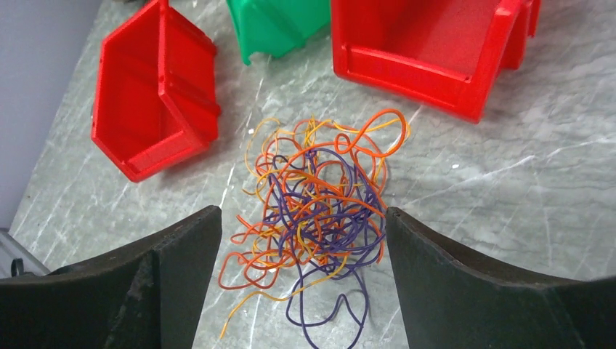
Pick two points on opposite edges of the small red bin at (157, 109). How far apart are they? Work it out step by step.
True span ≈ 17.6 cm
Edge pixels: (95, 143), (214, 46)
Apparent span = √((214 - 95)² + (143 - 46)²) = 154 px
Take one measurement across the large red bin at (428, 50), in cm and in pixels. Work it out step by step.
True span ≈ 13.0 cm
Edge pixels: (333, 61), (521, 61)
Apparent span = 521 - 333 = 188 px
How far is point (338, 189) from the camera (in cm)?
25.0
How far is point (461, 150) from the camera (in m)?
0.225
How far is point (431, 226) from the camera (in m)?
0.222
